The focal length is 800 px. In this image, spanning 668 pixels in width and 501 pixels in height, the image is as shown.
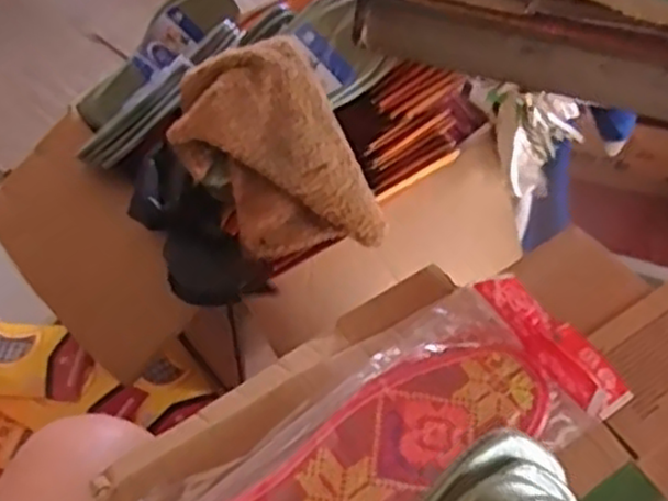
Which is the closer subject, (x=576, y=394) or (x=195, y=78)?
(x=576, y=394)

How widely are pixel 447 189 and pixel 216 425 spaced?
54.1 centimetres

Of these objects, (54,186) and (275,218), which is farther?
(54,186)

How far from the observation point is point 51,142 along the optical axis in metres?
0.883

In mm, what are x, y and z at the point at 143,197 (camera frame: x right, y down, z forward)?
(-181, -51, 756)

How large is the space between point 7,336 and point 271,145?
0.531 m

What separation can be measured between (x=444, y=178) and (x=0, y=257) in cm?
67.5

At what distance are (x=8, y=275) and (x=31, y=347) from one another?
21.2 cm

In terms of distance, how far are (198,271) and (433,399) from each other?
30.2 cm

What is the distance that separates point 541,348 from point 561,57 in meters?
0.211

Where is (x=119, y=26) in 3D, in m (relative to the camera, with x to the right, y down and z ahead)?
(-0.368, -0.383, 1.364)

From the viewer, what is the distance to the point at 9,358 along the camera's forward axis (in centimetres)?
100.2

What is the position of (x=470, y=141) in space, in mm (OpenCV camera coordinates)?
(149, -119, 883)

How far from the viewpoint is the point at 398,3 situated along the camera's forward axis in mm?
321

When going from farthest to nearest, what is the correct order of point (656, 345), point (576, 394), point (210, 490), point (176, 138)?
point (176, 138), point (656, 345), point (576, 394), point (210, 490)

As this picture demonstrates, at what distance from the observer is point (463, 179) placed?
2.998 ft

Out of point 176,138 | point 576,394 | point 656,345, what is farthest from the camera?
point 176,138

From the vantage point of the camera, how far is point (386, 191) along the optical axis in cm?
81.8

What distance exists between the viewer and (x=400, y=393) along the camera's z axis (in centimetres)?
44.8

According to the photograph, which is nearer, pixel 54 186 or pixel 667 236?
pixel 54 186

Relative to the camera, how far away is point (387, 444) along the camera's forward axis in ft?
1.436

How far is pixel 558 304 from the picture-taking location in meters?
0.525

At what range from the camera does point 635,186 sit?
104.4 cm
